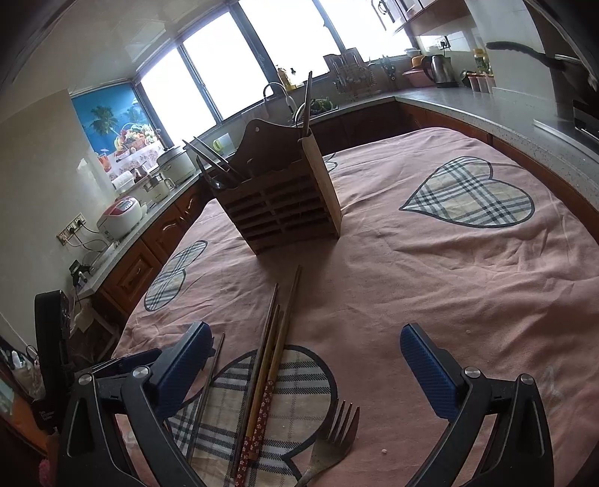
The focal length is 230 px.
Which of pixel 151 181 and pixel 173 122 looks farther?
pixel 173 122

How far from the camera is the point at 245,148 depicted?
0.307 meters

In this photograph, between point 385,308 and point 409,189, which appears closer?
point 385,308

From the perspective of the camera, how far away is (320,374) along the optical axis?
0.569 ft

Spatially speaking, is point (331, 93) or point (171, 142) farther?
point (171, 142)

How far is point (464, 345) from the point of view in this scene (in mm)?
132

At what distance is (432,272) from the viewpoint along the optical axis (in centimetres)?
19.8

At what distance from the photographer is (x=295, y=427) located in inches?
5.70

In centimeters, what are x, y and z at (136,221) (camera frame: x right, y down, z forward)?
(-103.4, -21.7, 113.5)

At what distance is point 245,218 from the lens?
320 millimetres

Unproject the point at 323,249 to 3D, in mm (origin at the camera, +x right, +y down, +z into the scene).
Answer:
(24, -10, 298)

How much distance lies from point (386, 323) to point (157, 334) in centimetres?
33.3

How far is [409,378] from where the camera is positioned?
0.454 feet

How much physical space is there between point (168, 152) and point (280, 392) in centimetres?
190.5

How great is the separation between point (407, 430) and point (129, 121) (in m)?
2.719

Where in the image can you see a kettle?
(438, 69)

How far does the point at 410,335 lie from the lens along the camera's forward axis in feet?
0.326

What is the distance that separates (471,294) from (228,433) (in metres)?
0.246
